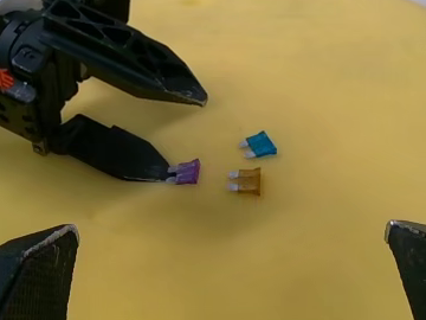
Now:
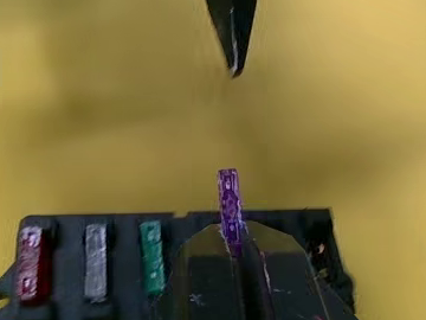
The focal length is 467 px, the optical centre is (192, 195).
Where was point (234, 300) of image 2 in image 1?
on the gripper
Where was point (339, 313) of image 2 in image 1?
on the gripper
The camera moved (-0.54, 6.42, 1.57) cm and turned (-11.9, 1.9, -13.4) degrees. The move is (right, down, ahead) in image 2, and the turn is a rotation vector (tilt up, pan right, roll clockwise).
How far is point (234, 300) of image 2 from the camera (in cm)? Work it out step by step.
Match in image 1: it moves with the camera, so can't triangulate
Depth by eye ≈ 6.7 cm
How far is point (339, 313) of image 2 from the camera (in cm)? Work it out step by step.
Match in image 1: it moves with the camera, so can't triangulate
Depth by eye ≈ 6.7 cm
